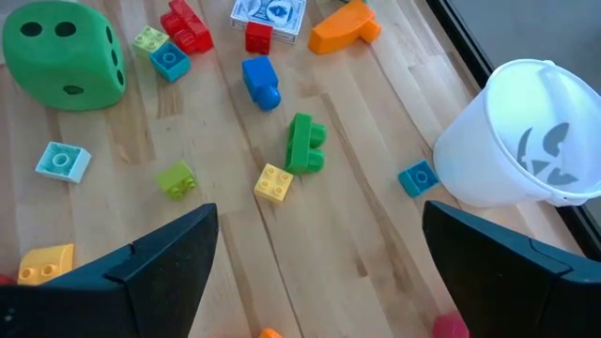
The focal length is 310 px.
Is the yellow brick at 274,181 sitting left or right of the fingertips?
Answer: I'd say left.
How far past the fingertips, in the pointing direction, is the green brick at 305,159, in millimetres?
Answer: 213mm from the fingertips.
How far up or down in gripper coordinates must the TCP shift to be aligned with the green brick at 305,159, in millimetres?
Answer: The gripper should go 51mm down.
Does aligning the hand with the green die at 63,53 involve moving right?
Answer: no
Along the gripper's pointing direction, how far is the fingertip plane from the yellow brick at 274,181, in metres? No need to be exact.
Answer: 0.20m ahead.
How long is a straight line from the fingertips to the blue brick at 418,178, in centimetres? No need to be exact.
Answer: That's about 27cm.
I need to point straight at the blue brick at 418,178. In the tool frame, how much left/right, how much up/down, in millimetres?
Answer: The gripper should go 124mm to the right and 80mm down.
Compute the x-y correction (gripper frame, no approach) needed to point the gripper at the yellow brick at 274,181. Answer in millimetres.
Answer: Move 38mm to the left and 72mm down.
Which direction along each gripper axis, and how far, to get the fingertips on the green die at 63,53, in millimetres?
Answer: The hand-frame displacement from the fingertips to the green die at 63,53 is 227mm to the left, 56mm up and 199mm forward.
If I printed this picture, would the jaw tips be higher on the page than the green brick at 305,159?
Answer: No.
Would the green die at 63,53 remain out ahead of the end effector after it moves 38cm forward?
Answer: no
